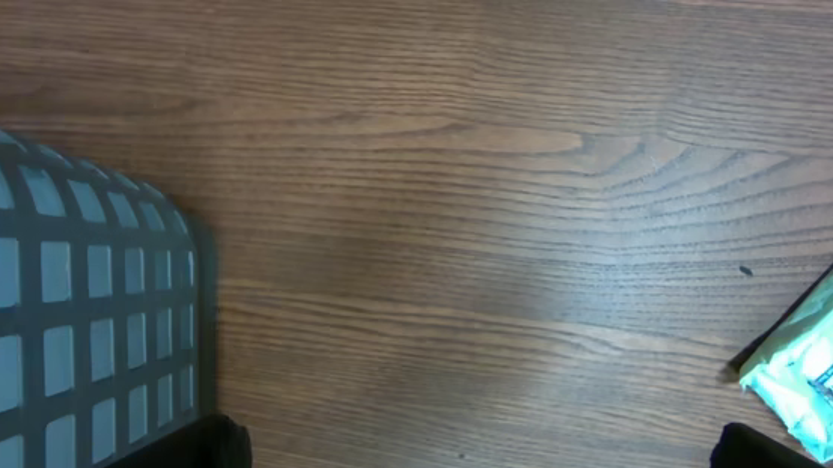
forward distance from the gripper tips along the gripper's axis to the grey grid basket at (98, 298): 12 centimeters
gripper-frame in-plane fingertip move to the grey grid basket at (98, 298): left: 17 centimeters, then down: 3 centimeters
